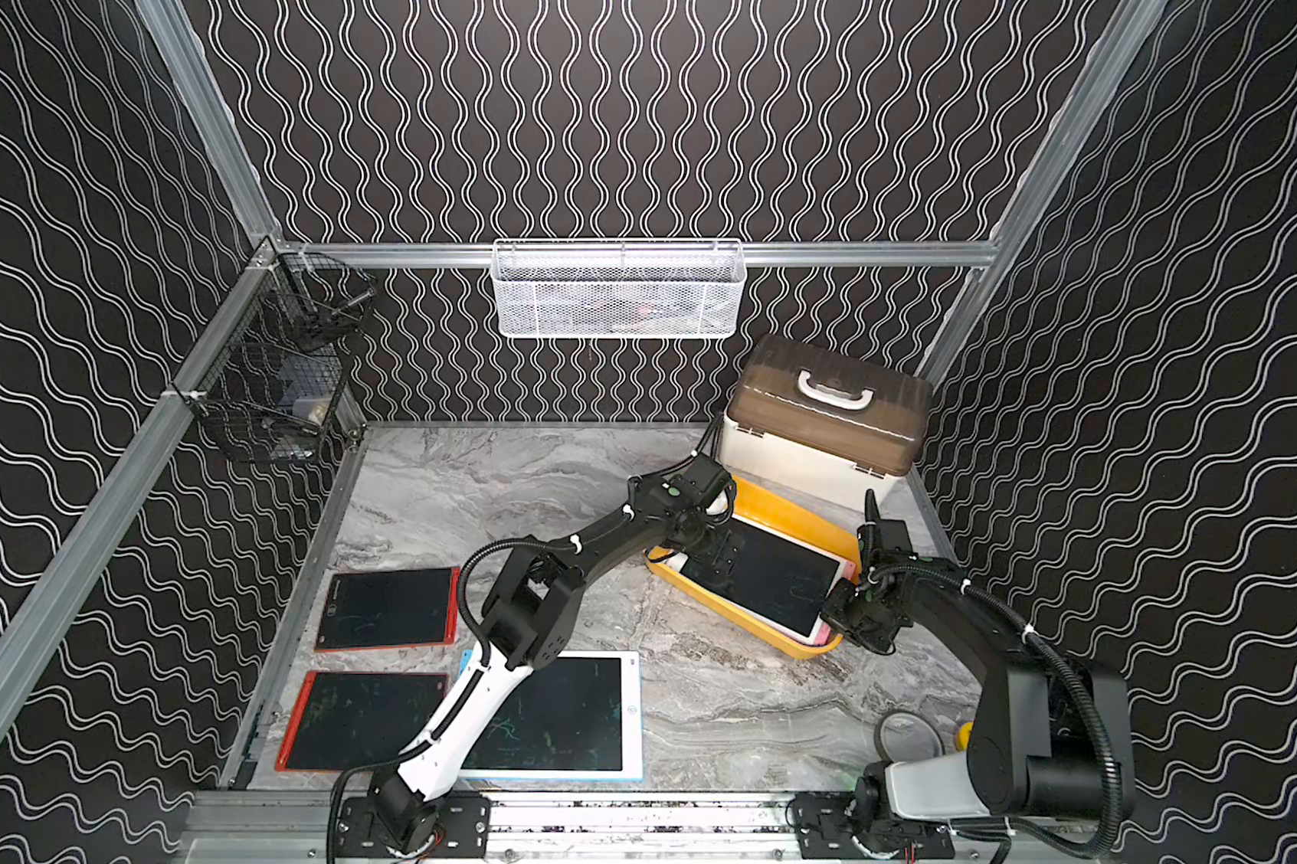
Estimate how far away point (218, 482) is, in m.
0.83
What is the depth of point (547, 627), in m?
0.61
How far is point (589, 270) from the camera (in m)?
0.60
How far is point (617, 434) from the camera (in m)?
1.22
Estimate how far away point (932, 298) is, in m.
1.03
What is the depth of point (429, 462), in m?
1.16
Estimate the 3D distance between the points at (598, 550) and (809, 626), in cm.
44.2
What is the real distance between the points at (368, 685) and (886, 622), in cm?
75.3
